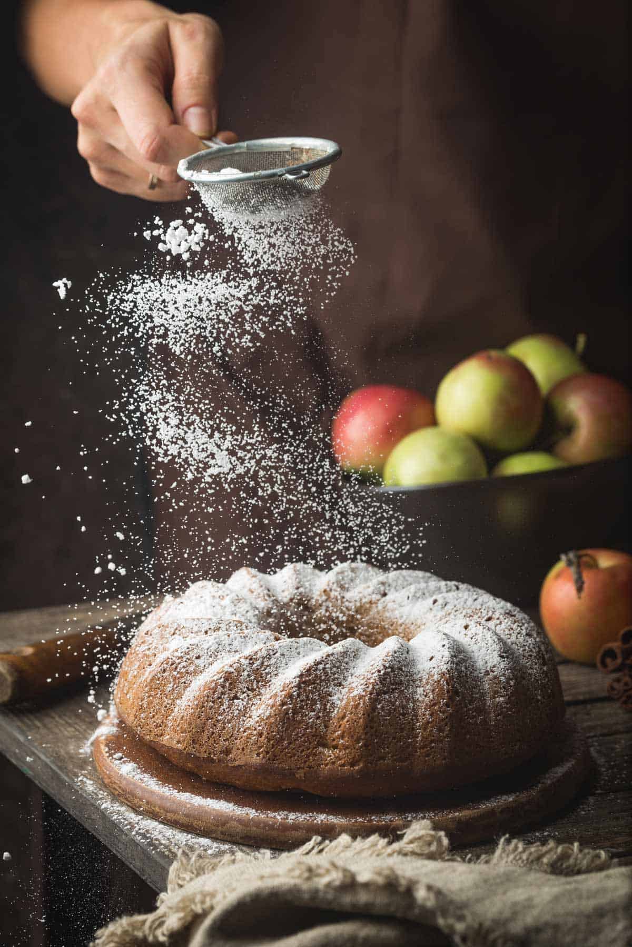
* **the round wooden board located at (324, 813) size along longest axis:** 23.1 cm
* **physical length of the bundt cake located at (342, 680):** 22.4 cm
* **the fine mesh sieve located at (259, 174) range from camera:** 80.5 cm
